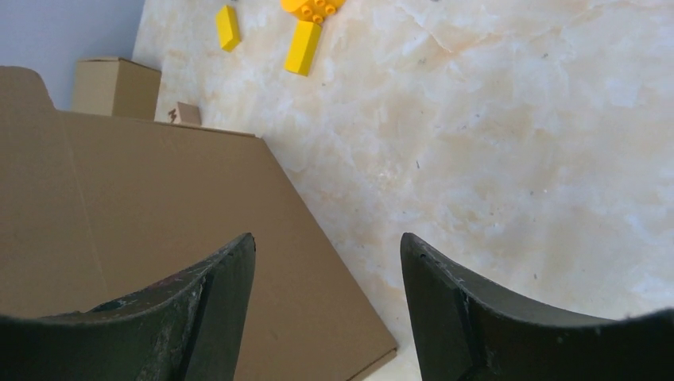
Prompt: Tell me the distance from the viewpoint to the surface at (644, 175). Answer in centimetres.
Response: The camera is 19.3 centimetres from the surface at (644, 175).

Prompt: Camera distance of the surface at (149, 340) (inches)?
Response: About 2.5 inches.

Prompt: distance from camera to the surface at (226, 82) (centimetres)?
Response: Roughly 43.1 centimetres.

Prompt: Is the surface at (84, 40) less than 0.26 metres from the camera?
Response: No

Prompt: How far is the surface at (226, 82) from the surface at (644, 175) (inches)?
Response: Straight line: 16.3 inches.

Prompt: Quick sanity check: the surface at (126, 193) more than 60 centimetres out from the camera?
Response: No

